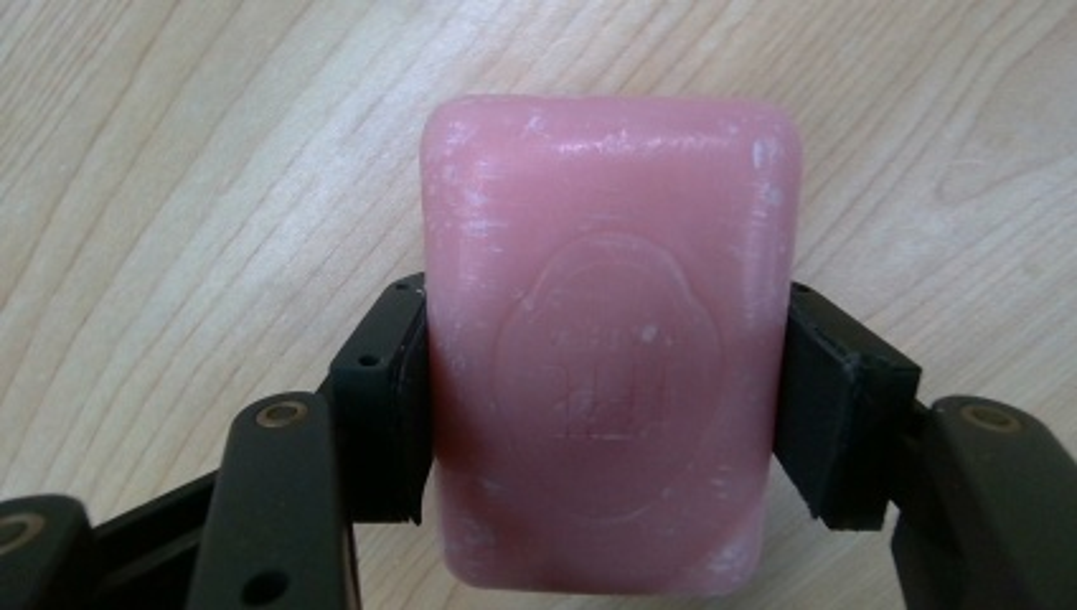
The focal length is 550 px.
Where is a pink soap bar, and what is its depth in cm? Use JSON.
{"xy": [610, 204], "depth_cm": 6.3}
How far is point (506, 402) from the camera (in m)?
0.069
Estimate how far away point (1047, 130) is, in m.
0.099
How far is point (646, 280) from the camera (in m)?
0.065
